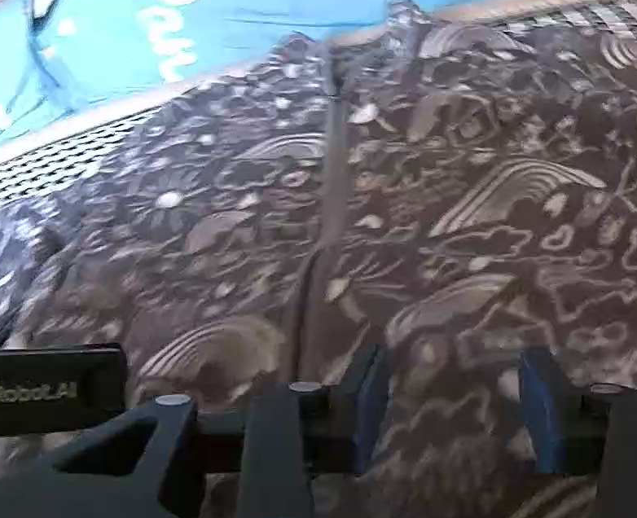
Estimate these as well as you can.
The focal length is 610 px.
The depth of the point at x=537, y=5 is 0.46 m.
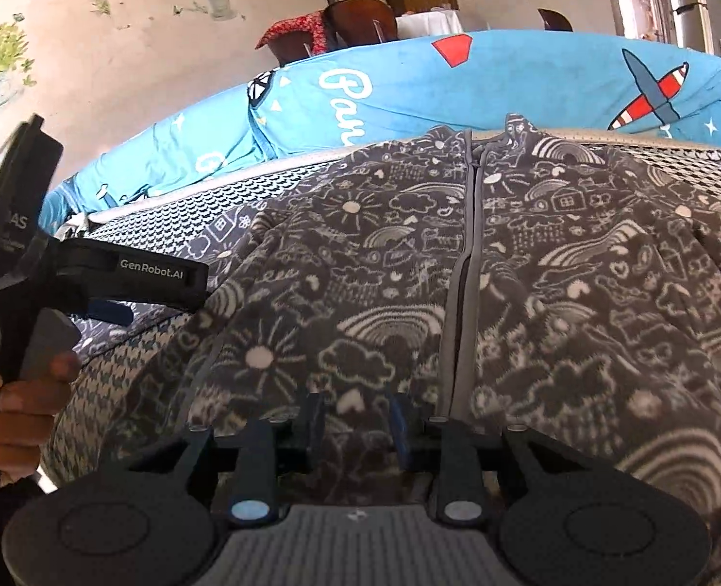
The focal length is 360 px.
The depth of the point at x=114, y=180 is 0.71 m.
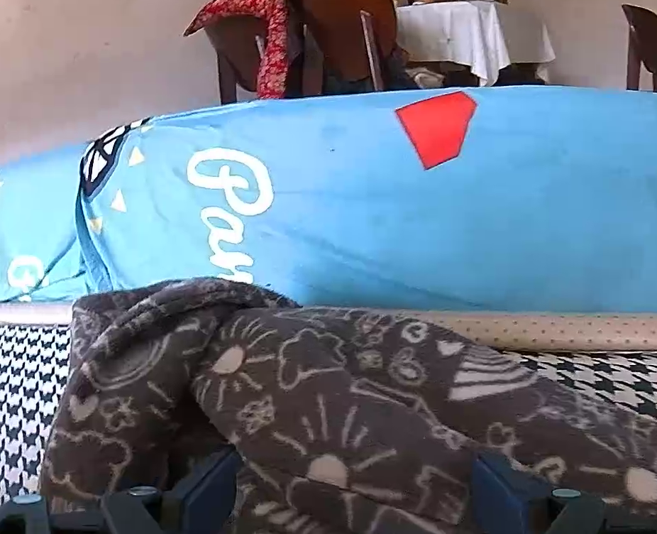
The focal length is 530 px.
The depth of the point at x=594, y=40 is 3.15 m.
